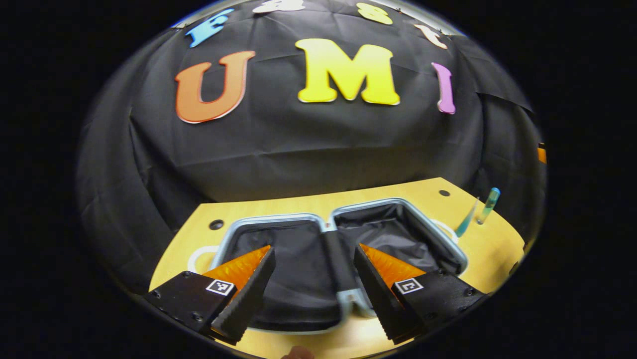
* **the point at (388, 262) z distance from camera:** 0.098 metres
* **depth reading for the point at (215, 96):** 0.346 metres
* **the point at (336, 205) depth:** 0.476 metres
